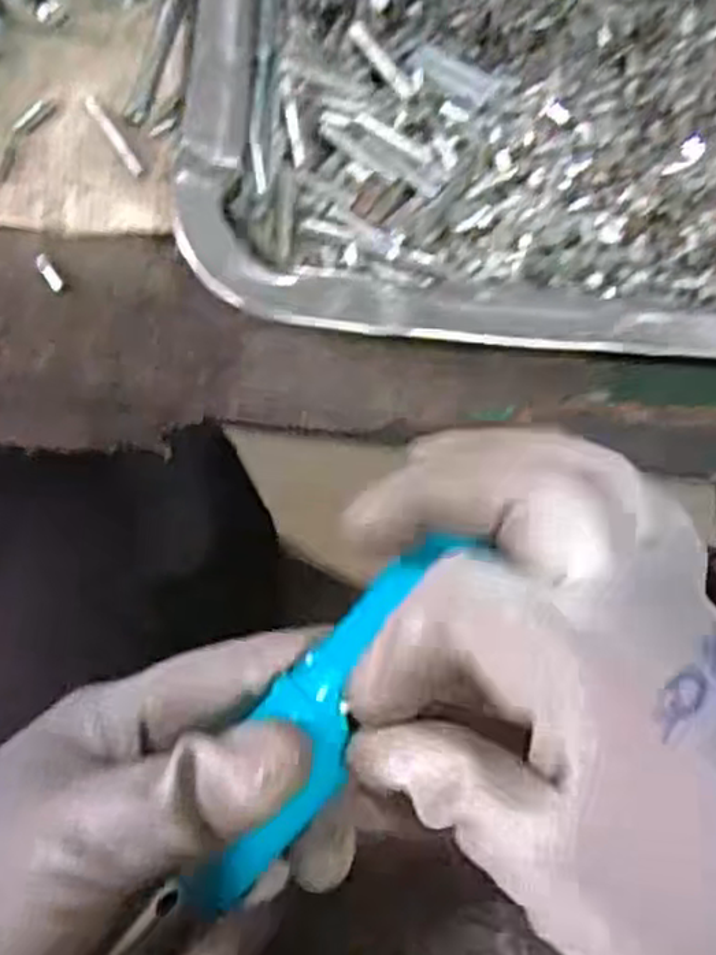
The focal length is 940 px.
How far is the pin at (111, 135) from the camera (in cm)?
28.6
